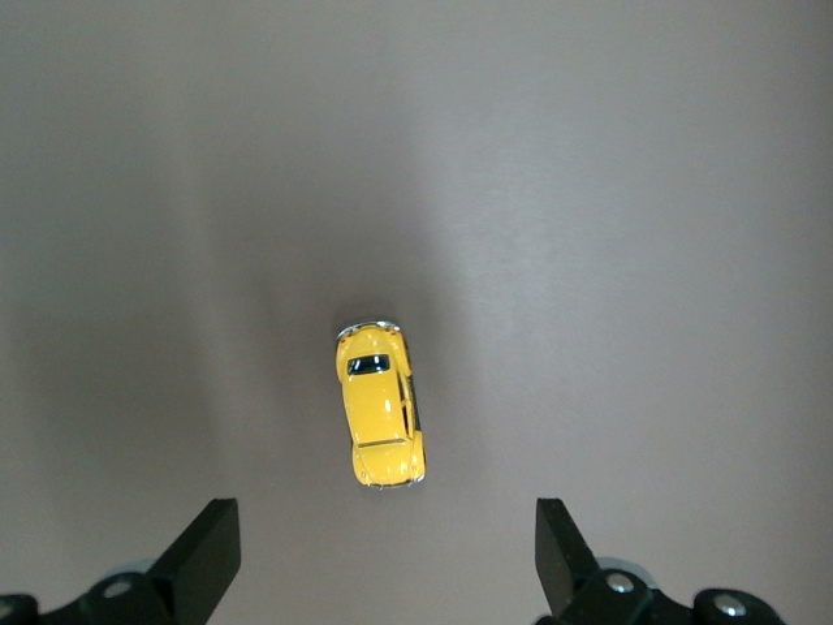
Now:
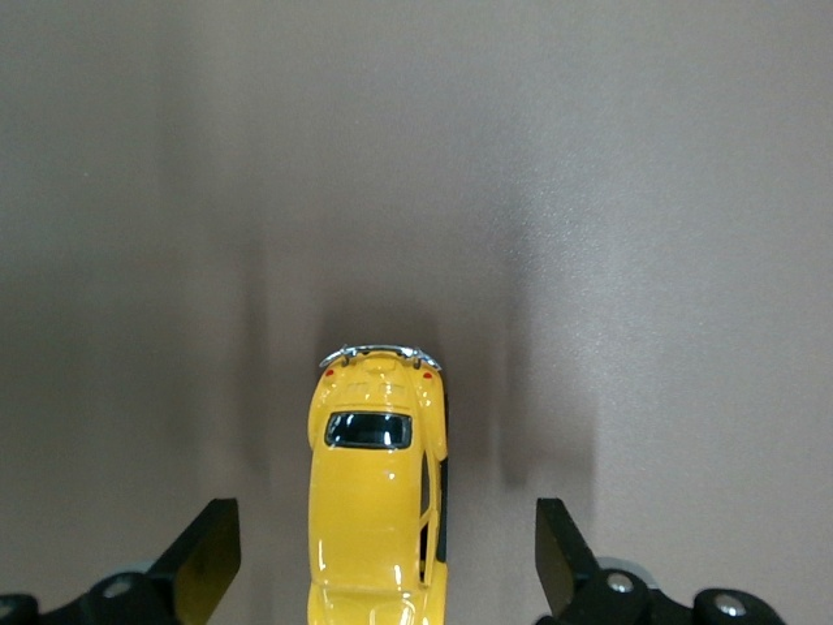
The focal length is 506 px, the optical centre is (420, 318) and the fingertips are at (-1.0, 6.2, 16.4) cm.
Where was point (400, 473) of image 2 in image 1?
[387, 384]
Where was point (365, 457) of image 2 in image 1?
[368, 379]
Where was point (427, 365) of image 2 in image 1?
[392, 328]
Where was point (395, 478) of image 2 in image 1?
[385, 387]
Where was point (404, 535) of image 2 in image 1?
[394, 413]
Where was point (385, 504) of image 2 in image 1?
[382, 400]
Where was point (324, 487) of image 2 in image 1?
[351, 397]
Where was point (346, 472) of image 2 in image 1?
[361, 387]
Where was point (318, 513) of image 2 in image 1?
[349, 410]
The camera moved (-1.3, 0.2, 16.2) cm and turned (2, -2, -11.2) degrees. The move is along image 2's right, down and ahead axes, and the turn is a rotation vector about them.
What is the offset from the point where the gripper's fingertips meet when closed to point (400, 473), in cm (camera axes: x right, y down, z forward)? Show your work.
In image 1: (387, 384)
Lens distortion: small
Without the rotation = (387, 384) rotated by (-2, 2, 11.2) degrees = (391, 396)
Disparity in y = 396 − 473 = -77 px
Pixels from centre = 396 − 318 = 78 px
Depth = (focal length × move down − pixels from centre × move ahead) ÷ disparity = (506 × 0.2 − 78 × 16.2) ÷ (-77) = (101.2 − 1263.6) ÷ (-77) = -1162.4 ÷ (-77) = 15.1 cm
Right of the camera = (x − centre x) × depth ÷ focal length = (400 − 420) × 15.1 ÷ 506 = -0.6 cm
Down from the camera = (y − centre y) × depth ÷ focal length = (473 − 318) × 15.1 ÷ 506 = 4.6 cm
From the fingertips = (right, down, depth) − fingertips = (-0.6, 4.6, 15.1) − (-1.0, 6.2, 16.4) = (0.4, -1.6, -1.3) cm
Is that point where the fingertips would close? maybe
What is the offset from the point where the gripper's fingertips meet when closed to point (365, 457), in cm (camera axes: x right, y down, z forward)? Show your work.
In image 1: (368, 379)
Lens distortion: small
Without the rotation = (368, 379) rotated by (-2, 2, 11.2) degrees = (373, 387)
Disparity in y = 387 − 457 = -70 px
Pixels from centre = 387 − 318 = 69 px
Depth = (focal length × move down − pixels from centre × move ahead) ÷ disparity = (506 × 0.2 − 69 × 16.2) ÷ (-70) = (101.2 − 1117.8) ÷ (-70) = -1016.6 ÷ (-70) = 14.5 cm
Right of the camera = (x − centre x) × depth ÷ focal length = (365 − 420) × 14.5 ÷ 506 = -1.6 cm
Down from the camera = (y − centre y) × depth ÷ focal length = (457 − 318) × 14.5 ÷ 506 = 4.0 cm
From the fingertips = (right, down, depth) − fingertips = (-1.6, 4.0, 14.5) − (-1.0, 6.2, 16.4) = (-0.6, -2.2, -1.9) cm
Is that point where the fingertips would close? no
